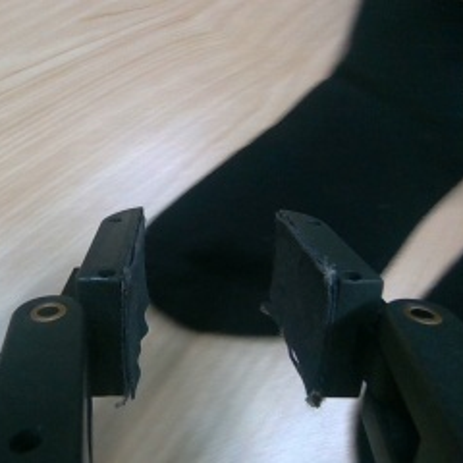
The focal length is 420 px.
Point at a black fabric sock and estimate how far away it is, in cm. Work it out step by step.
Position in the image: (377, 143)
Edge pixels: (281, 122), (402, 238)
Apparent size = √((402 − 281)² + (238 − 122)²) = 168 px
Actual size ≈ 7.5 cm
Depth = focal length × actual size / apparent size = 420 × 7.5 / 168 = 18.8 cm
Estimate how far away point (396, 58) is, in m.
0.23
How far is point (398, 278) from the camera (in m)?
0.17
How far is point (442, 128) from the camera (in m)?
0.21
